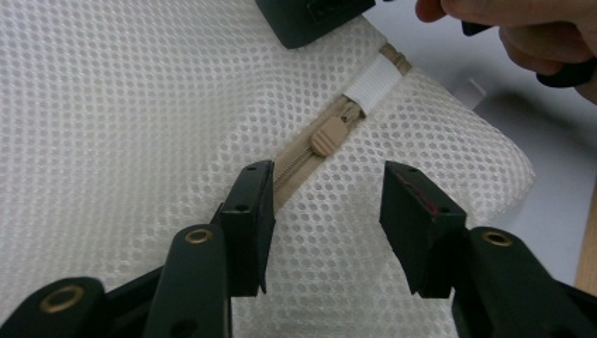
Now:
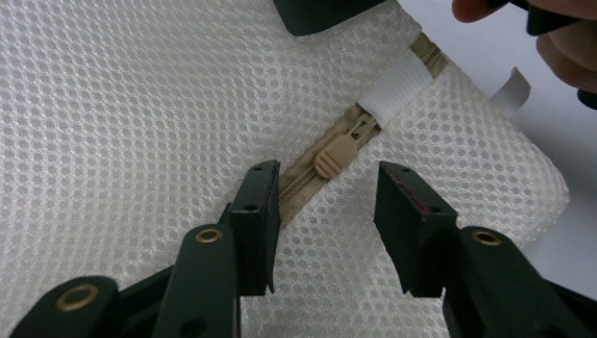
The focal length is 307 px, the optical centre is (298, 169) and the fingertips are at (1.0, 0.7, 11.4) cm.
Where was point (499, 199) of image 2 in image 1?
[479, 177]
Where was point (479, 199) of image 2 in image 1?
[462, 177]
